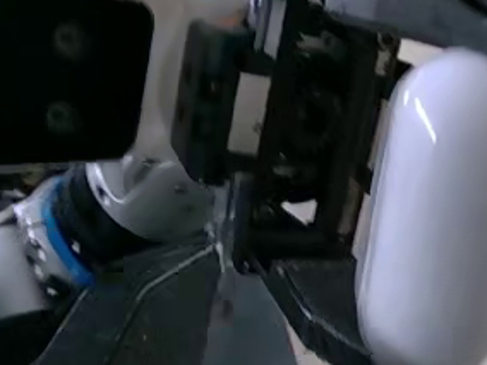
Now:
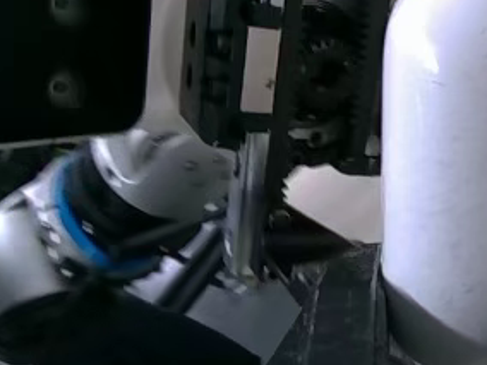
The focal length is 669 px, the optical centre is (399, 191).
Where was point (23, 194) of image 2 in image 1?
[12, 211]
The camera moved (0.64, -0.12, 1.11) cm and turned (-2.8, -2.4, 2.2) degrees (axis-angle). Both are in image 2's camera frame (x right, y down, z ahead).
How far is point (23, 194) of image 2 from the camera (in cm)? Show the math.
Match in image 1: (12, 211)
Lens distortion: too large to triangulate
Estimated depth ≈ 32.2 cm
